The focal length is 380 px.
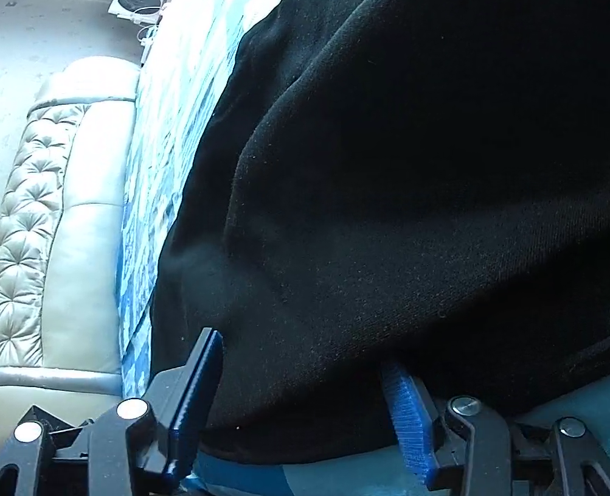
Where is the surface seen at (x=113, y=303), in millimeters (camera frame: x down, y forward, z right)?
(175, 1042, -593)

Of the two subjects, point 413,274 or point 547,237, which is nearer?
point 547,237

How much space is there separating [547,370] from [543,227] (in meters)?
0.035

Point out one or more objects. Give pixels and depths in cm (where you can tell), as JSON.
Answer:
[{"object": "pants", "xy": [478, 128]}, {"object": "cream tufted headboard", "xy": [53, 225], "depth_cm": 110.4}]

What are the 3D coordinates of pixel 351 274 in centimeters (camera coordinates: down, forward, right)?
(0.9, 12.5, 1.6)

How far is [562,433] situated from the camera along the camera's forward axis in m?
0.062

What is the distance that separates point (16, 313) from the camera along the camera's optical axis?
91.1 cm

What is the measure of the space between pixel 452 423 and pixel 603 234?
5.5cm

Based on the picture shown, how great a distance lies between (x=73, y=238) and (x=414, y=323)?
4.226 ft

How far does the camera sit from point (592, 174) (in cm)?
6.7

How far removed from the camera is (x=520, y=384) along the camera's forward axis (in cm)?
8.1

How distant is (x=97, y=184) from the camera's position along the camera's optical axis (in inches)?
48.04

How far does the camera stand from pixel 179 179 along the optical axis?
0.467 m

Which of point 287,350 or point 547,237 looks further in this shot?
point 287,350

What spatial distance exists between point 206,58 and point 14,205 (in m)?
1.183

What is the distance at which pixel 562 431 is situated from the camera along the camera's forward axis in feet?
0.203

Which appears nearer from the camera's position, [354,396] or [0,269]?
[354,396]

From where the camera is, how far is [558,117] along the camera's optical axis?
7.4 cm
